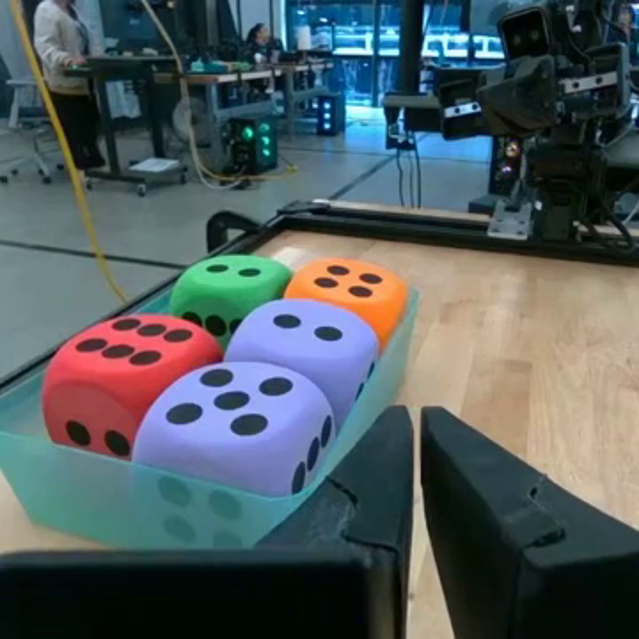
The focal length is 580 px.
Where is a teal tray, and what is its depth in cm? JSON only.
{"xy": [116, 503], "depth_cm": 27.6}
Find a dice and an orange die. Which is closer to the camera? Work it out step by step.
Dice: at (238, 426), depth ≈ 26.5 cm
Orange die: at (352, 284), depth ≈ 40.7 cm
Comparison: 26.5 < 40.7
Closer to the camera: dice
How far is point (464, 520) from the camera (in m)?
0.078
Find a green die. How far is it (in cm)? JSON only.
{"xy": [226, 284], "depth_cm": 40.1}
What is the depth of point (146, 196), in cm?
412.8
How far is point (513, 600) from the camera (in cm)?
6.1
